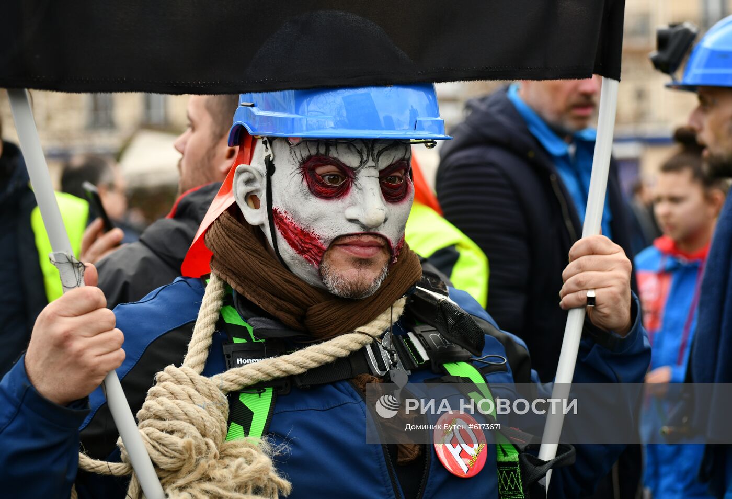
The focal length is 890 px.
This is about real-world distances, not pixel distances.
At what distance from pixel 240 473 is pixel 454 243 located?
165cm

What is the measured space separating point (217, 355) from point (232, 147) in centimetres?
139

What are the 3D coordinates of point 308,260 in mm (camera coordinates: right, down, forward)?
(-148, 29, 2307)

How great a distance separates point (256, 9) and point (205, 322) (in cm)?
79

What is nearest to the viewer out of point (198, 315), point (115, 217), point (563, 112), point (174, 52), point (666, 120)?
point (174, 52)

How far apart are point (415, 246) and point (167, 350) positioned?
139cm

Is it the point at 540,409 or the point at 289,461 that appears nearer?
the point at 289,461

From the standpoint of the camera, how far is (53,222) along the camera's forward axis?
6.07 ft

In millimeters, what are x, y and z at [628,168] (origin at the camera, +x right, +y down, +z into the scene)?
(8640, -2674, 29266)

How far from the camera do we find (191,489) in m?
2.02

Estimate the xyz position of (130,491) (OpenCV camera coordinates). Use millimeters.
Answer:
(-539, 555, 2039)

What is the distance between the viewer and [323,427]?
221cm

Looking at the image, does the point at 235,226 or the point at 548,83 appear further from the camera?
the point at 548,83

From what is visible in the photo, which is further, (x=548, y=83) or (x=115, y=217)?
(x=115, y=217)

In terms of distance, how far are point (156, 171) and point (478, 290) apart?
11.4m

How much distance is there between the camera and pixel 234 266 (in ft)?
7.64

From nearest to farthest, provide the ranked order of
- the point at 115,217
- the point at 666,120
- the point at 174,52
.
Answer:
the point at 174,52 < the point at 115,217 < the point at 666,120

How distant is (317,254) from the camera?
229 cm

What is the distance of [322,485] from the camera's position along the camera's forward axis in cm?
217

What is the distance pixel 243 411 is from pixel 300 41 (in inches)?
35.5

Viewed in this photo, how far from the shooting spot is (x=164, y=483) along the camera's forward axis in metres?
2.04

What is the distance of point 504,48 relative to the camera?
7.14 ft

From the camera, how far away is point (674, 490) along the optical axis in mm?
3949
